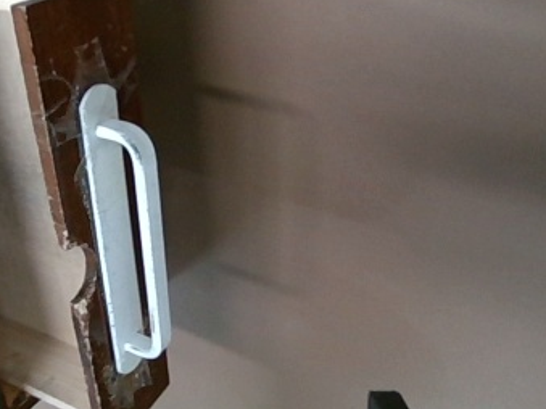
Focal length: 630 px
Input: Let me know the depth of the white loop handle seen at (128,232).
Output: 399 mm
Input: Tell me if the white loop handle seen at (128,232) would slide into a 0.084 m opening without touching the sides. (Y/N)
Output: Y
